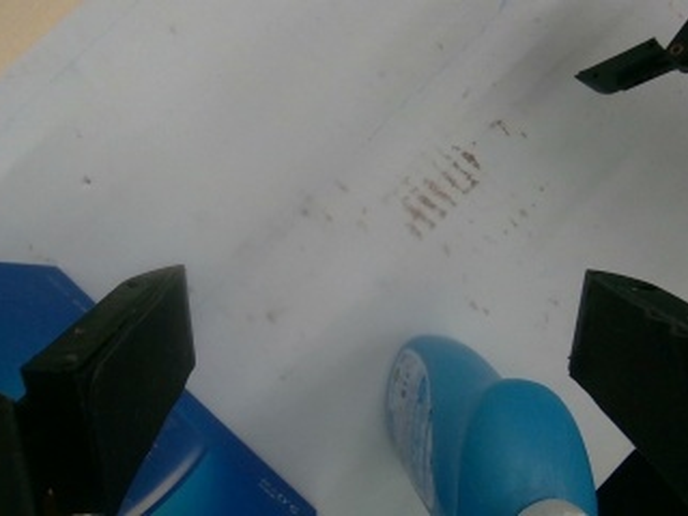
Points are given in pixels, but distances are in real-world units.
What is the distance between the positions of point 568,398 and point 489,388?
19.2cm

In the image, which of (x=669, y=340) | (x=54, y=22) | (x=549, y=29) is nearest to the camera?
(x=669, y=340)

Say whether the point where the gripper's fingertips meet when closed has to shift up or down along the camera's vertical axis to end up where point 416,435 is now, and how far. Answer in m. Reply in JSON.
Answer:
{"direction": "down", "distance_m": 0.082}

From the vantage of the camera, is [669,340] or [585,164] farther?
[585,164]

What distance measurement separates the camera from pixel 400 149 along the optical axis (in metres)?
0.333

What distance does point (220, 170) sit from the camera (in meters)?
0.322

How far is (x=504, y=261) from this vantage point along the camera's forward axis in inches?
13.34

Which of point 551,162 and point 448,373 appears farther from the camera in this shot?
point 551,162

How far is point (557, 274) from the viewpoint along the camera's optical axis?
34.2 centimetres

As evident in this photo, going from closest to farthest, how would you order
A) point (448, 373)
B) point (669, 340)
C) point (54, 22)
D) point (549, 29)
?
point (669, 340) < point (448, 373) < point (54, 22) < point (549, 29)

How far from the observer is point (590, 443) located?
34.5 cm

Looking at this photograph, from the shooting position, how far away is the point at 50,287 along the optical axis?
27.7 centimetres

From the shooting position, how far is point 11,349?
0.647 feet

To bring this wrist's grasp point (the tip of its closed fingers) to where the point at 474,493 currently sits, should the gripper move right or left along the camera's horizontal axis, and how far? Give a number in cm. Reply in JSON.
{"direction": "right", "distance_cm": 4.0}

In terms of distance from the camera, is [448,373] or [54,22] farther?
[54,22]

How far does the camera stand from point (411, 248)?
333 millimetres

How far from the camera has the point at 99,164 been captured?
315mm

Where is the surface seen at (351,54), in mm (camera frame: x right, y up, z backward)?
(5, 144, -331)

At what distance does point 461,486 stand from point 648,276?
0.855 ft

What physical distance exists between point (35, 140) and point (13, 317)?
152 millimetres

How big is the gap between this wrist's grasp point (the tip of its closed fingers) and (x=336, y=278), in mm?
214

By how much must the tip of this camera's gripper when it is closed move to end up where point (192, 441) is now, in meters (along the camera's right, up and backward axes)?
(-0.093, -0.097, -0.148)

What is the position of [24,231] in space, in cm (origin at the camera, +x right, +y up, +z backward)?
(-21.7, 1.8, -31.1)

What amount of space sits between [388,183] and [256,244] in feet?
0.333

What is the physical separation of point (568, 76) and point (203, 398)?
13.76 inches

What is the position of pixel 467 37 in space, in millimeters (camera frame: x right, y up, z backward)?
(89, 159, -339)

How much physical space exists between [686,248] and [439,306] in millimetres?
193
